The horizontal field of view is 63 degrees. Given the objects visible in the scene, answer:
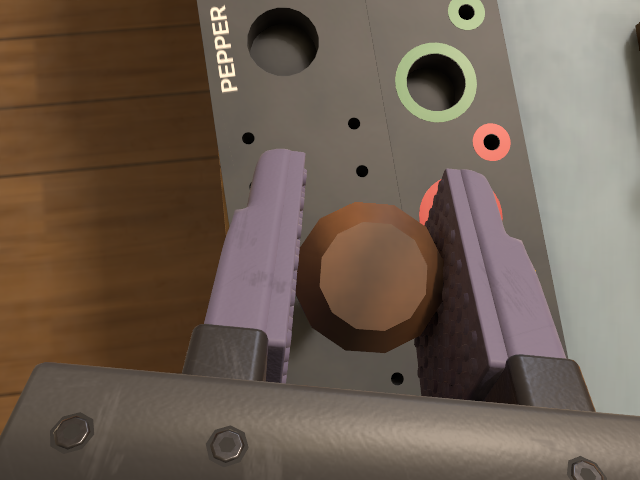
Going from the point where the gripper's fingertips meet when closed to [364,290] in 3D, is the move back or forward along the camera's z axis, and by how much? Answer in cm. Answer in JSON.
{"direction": "back", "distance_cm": 2.8}

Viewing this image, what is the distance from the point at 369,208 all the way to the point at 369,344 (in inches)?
1.10

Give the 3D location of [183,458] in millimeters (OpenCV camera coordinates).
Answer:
(-15, 25, 59)

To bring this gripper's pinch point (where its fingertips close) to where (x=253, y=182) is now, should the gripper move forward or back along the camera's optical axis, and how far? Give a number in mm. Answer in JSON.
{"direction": "back", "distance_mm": 23}

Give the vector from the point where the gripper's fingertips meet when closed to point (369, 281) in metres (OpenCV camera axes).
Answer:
(-0.001, 0.013, -0.028)

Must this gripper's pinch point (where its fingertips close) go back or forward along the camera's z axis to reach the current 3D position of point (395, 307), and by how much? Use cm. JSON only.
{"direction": "back", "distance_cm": 2.8}

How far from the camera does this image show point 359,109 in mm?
255

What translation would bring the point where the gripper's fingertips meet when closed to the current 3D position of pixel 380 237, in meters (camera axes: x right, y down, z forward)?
(0.001, 0.005, -0.027)

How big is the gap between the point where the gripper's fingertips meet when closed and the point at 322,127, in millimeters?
132

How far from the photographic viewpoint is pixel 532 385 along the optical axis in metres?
0.077

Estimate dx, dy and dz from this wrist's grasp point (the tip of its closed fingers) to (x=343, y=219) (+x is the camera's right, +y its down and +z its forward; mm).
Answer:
(-6, 1, -25)

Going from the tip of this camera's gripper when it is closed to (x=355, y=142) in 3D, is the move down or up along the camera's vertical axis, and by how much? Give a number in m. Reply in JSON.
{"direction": "up", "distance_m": 0.042}

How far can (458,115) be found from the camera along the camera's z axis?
256 mm

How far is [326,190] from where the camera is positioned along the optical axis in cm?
25.0

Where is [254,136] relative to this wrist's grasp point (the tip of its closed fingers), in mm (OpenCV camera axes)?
(-42, -45, 120)

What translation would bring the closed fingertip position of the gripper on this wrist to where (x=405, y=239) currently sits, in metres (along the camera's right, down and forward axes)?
(0.007, 0.005, -0.027)

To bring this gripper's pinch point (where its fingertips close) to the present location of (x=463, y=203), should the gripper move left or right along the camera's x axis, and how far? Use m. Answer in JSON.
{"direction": "right", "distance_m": 0.020}

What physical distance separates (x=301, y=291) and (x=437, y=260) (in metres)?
0.029

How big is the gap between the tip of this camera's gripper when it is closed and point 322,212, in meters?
0.118

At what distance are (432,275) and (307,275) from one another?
25 millimetres
